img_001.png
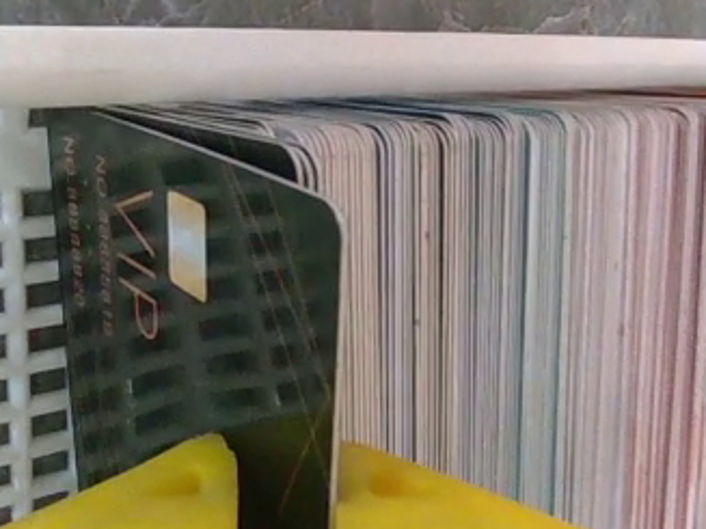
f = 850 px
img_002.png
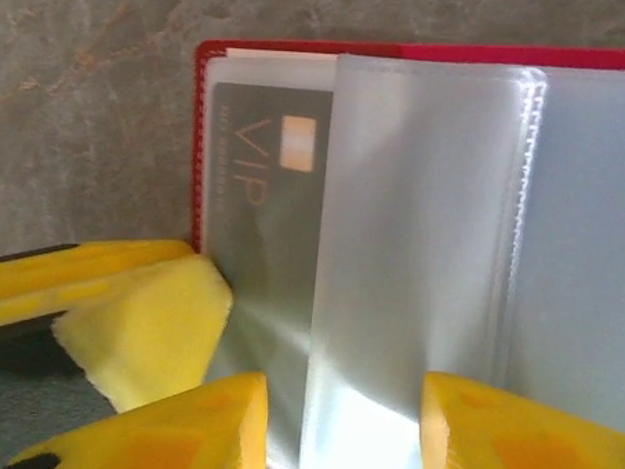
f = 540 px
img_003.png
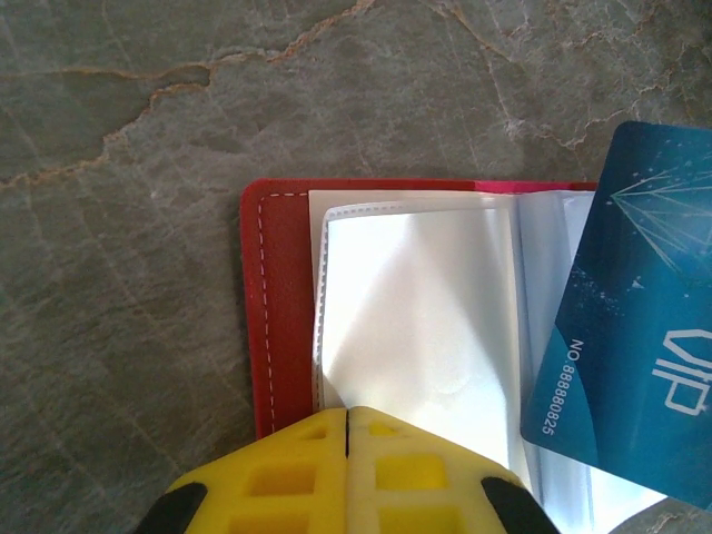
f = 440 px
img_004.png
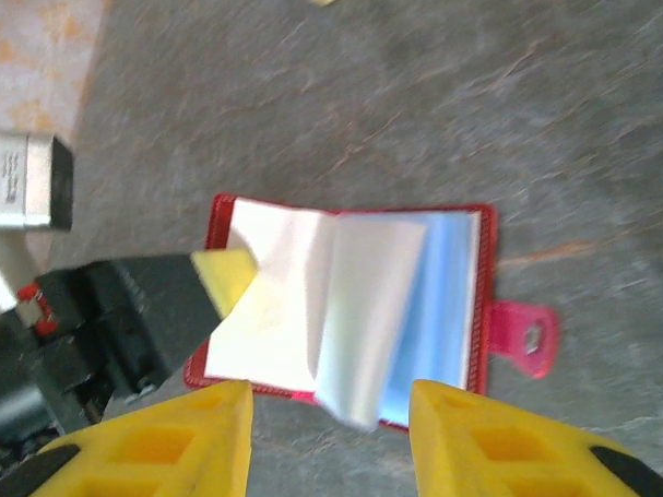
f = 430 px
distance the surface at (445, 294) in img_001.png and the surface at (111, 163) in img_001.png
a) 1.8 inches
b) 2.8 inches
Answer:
a
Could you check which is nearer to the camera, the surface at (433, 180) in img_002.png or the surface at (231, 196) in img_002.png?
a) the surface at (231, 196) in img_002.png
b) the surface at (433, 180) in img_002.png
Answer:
b
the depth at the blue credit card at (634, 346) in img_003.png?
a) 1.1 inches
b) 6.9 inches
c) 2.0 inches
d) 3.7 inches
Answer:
d
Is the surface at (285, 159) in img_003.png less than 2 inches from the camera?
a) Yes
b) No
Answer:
b
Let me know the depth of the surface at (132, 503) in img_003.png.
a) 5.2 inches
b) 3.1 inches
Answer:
b
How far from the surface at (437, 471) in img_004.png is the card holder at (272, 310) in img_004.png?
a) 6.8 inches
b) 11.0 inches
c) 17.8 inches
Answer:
a
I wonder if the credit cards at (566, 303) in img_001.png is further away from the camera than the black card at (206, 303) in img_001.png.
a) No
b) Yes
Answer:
b
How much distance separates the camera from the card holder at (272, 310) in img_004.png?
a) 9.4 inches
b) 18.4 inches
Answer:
a
